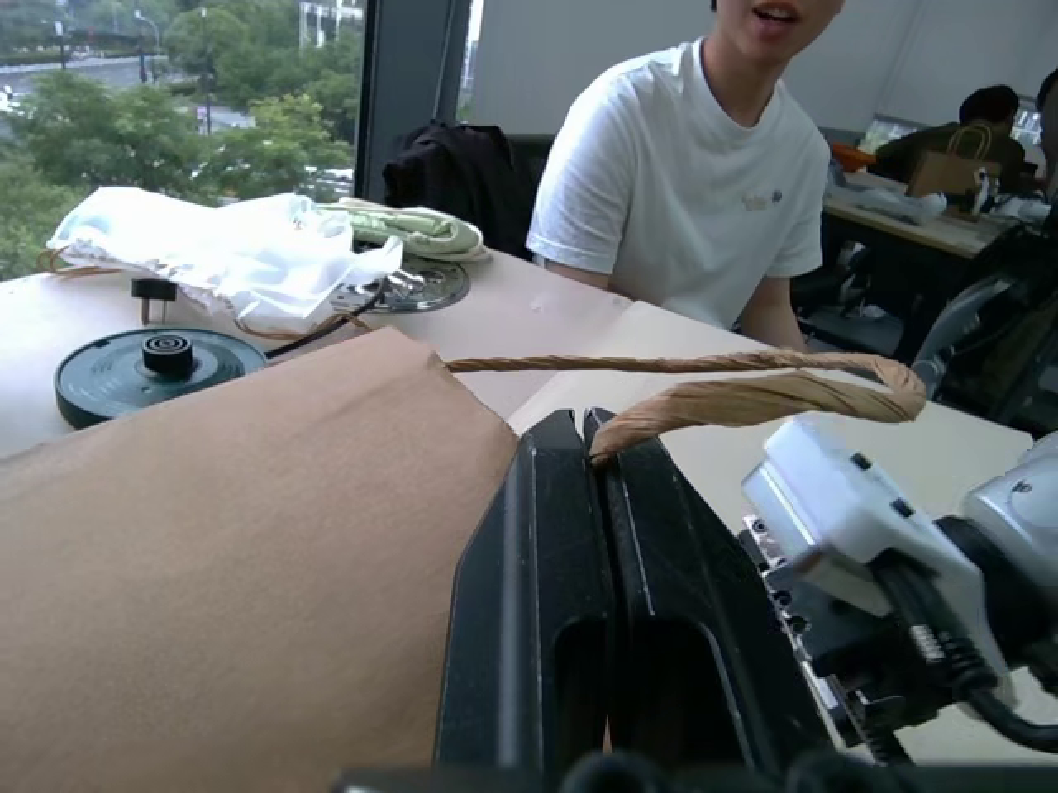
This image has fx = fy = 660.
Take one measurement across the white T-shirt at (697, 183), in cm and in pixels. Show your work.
Real span ≈ 39.6 cm
Endpoints: (565, 124), (818, 238)
Span in the image = √((818 - 565)² + (238 - 124)²) = 277 px
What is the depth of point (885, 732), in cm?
19.1
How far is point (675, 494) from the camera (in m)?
0.07
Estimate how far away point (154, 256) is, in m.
0.53
